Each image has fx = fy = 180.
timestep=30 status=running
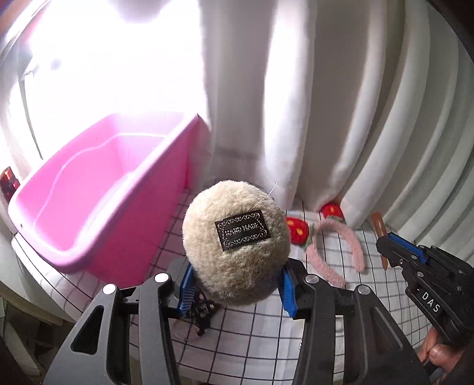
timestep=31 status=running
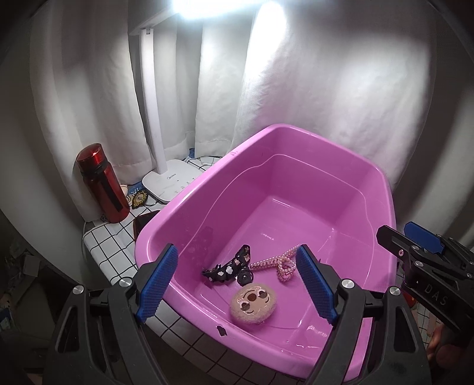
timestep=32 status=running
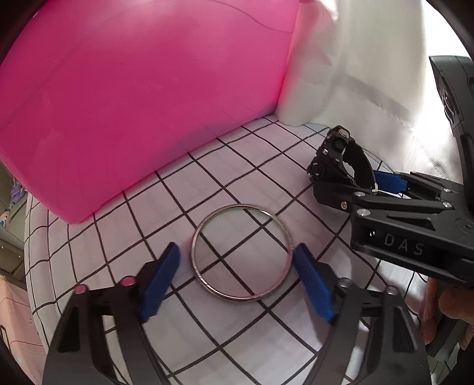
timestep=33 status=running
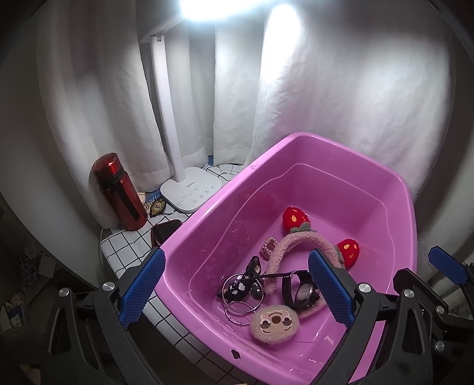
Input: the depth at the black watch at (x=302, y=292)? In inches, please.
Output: Roughly 10.4 inches
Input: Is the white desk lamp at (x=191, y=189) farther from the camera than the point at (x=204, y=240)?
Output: Yes
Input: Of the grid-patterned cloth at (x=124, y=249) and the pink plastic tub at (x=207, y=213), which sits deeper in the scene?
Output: The grid-patterned cloth
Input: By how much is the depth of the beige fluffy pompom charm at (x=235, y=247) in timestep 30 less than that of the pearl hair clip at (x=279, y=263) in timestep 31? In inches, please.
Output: 8.6 inches
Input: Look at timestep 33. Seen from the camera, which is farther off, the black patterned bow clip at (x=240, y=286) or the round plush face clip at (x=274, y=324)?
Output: The black patterned bow clip
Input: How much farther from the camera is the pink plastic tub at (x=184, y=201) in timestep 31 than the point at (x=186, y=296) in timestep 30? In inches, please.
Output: 4.4 inches
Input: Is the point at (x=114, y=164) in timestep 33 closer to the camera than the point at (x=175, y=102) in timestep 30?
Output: Yes
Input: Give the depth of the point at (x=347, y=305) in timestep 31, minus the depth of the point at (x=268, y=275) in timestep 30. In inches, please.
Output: -1.1 inches
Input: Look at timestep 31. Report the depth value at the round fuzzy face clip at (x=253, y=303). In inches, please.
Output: Roughly 9.5 inches
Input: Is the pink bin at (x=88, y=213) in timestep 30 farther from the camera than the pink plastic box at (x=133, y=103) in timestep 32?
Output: Yes
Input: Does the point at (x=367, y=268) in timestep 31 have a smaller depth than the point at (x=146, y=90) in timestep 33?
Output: Yes
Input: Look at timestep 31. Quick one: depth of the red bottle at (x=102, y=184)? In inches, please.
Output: Roughly 11.4 inches
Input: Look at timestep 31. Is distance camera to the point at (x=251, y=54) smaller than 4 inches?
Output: No
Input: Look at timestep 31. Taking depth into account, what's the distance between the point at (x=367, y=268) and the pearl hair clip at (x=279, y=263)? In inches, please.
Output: Roughly 6.2 inches
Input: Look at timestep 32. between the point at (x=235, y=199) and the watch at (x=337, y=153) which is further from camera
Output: The point at (x=235, y=199)
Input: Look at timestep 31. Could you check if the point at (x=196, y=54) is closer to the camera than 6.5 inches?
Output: No
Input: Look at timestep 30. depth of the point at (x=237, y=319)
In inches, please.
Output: Roughly 9.6 inches
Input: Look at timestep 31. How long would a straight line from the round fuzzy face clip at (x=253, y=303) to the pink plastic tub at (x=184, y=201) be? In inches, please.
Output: Roughly 7.3 inches
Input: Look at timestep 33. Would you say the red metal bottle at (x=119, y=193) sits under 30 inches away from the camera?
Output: Yes
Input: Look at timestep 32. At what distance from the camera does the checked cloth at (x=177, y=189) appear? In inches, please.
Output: Roughly 6.0 inches
